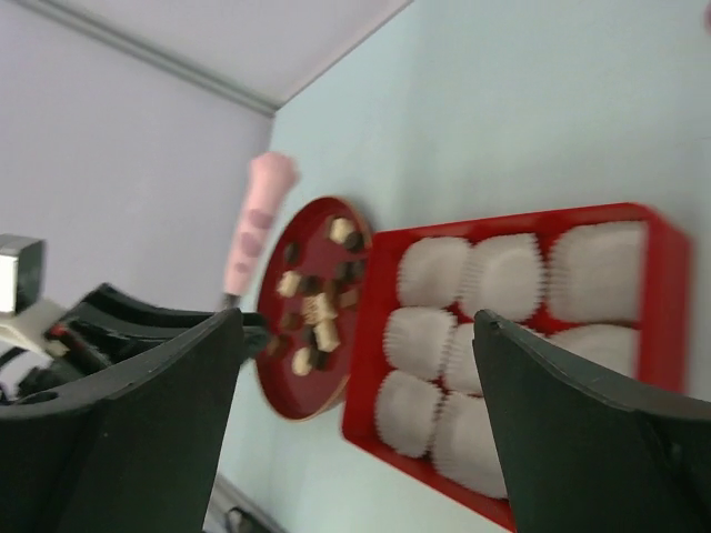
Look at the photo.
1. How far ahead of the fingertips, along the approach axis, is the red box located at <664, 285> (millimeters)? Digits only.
59
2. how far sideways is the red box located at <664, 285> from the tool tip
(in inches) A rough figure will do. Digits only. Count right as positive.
7
